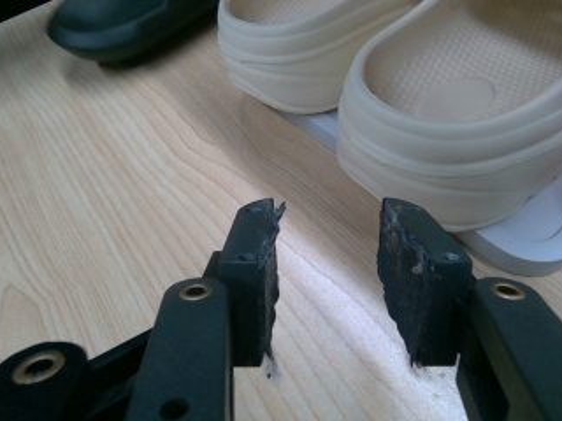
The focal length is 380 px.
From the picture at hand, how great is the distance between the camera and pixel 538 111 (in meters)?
0.120

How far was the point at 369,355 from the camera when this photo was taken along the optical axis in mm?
146

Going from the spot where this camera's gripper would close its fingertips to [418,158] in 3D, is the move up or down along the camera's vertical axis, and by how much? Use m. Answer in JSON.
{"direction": "up", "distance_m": 0.024}

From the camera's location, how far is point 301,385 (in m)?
0.145

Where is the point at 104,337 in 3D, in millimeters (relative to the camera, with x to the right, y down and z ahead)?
(-78, 56, 172)

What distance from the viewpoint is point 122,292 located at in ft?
0.602

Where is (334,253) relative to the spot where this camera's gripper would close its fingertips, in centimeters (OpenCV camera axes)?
(1.1, 1.3, 6.3)

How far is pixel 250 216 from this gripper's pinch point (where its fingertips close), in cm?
2.8

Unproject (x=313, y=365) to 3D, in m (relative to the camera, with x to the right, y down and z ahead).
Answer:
(0.013, 0.061, 0.148)

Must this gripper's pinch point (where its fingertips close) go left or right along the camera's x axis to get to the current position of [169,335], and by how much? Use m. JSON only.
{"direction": "left", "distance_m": 0.031}

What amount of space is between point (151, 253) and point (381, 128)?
127 millimetres

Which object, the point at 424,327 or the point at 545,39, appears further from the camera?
the point at 545,39

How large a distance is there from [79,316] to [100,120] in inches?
5.64

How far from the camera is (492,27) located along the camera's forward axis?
0.180m

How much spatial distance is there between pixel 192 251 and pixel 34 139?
16.2 cm

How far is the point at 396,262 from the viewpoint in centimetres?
9.3

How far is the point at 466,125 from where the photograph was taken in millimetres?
120

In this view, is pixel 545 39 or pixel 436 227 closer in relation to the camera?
pixel 436 227

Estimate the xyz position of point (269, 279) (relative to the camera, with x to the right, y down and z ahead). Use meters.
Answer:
(-0.002, 0.015, 0.082)

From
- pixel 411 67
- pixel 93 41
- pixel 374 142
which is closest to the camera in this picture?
pixel 374 142

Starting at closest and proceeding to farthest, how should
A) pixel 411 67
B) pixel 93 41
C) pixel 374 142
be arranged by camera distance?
pixel 374 142 < pixel 411 67 < pixel 93 41

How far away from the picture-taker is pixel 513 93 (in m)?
0.154

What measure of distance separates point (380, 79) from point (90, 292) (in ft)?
0.544

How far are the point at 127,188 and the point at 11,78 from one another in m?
0.190

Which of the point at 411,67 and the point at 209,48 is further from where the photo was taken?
the point at 209,48

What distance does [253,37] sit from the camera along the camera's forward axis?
18.1 centimetres
